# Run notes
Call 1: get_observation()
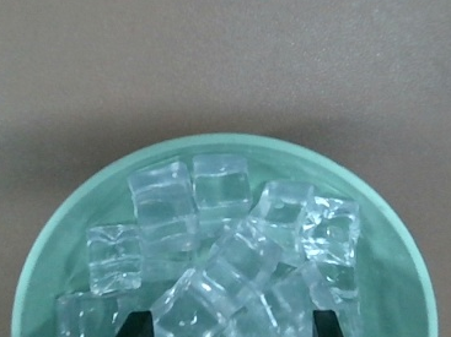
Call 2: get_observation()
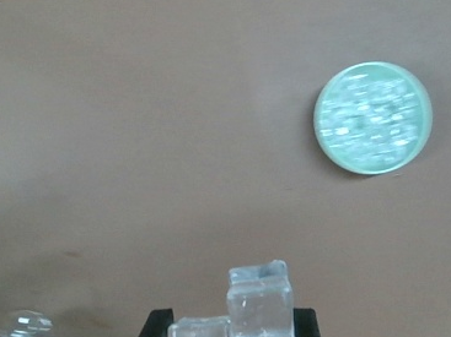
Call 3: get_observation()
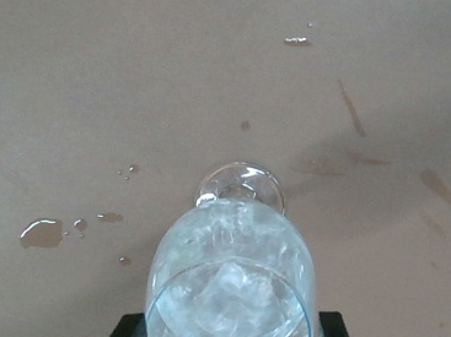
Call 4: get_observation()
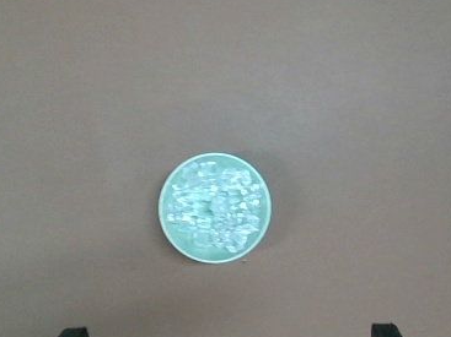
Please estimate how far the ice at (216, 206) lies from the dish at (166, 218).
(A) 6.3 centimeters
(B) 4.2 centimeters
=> A
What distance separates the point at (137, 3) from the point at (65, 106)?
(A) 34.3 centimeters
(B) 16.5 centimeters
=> B
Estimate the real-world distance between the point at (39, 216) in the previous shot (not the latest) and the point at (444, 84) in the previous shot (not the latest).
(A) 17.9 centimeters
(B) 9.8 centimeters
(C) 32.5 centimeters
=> C
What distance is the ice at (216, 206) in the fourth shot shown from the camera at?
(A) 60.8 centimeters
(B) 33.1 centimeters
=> A
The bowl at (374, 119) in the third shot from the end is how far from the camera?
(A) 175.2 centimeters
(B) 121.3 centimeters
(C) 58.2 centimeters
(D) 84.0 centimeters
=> C
